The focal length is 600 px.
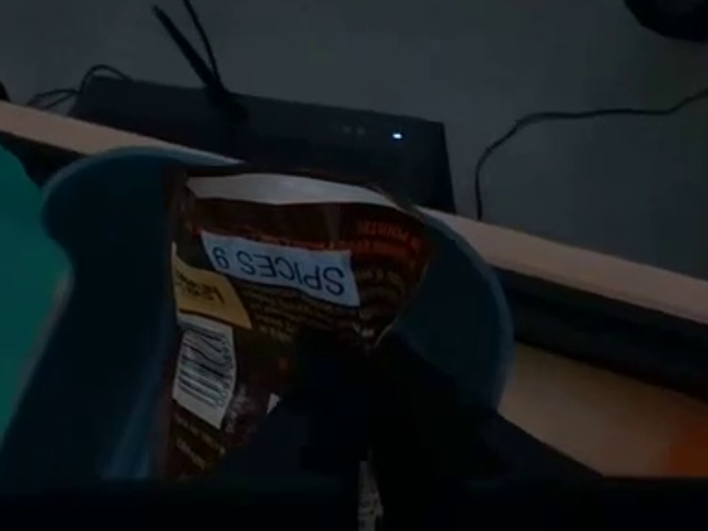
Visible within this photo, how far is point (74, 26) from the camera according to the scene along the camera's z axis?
1.44 metres

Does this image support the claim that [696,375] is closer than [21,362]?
Yes

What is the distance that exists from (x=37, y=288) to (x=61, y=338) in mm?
67

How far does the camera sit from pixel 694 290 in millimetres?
215

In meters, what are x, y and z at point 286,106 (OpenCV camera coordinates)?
(-0.085, -0.199, 0.744)

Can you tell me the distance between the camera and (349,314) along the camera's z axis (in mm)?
103

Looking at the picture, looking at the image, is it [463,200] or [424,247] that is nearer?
[424,247]

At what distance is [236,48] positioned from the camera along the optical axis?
134.0 centimetres

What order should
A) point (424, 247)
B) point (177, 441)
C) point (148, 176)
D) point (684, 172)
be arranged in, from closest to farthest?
point (424, 247)
point (177, 441)
point (148, 176)
point (684, 172)

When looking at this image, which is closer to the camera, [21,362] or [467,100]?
[21,362]

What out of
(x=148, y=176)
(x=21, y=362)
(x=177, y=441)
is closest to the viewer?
(x=177, y=441)

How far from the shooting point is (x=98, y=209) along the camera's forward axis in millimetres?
191

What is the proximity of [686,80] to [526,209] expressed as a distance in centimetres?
39.7

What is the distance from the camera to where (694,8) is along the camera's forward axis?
1.19m

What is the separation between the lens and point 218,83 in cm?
75.7

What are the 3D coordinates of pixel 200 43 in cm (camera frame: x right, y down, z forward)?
(-35.9, -51.6, 136.0)

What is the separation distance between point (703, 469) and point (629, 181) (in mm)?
1083

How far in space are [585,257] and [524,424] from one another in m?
0.06

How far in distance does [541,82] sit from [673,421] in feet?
3.68

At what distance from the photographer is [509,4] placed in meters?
1.28

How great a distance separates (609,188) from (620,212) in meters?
0.05

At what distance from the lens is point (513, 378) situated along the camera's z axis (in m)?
0.22

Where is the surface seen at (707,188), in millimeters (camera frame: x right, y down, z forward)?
(636, -139, 1124)
